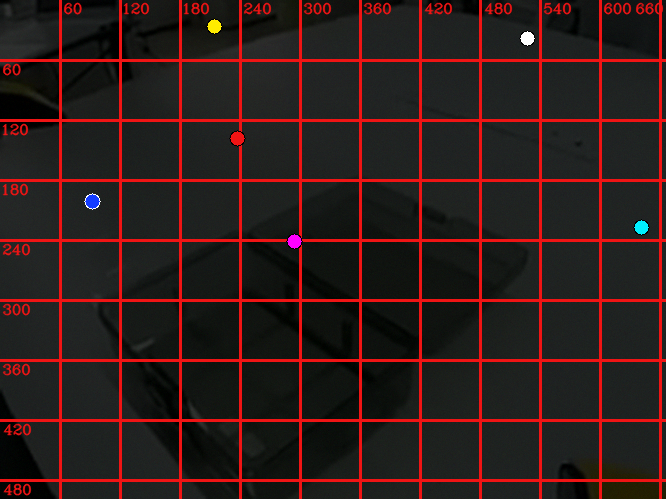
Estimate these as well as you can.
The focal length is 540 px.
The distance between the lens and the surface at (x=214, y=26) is 453.4 centimeters.
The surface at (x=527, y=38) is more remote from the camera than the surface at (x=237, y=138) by 39.7 centimeters.
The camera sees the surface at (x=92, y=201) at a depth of 52.2 centimeters.
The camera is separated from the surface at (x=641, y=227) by 43.7 centimeters.
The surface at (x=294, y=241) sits 38.4 centimeters from the camera.
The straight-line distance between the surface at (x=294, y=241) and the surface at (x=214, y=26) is 474.1 centimeters.
